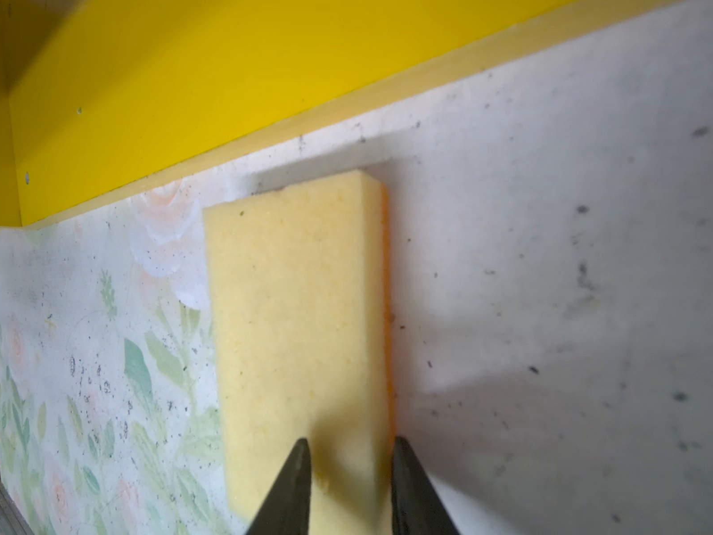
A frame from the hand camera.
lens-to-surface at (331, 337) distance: 8.7 cm
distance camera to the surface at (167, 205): 16.6 cm
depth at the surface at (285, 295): 9.6 cm
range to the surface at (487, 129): 8.3 cm
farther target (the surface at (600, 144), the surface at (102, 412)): the surface at (102, 412)
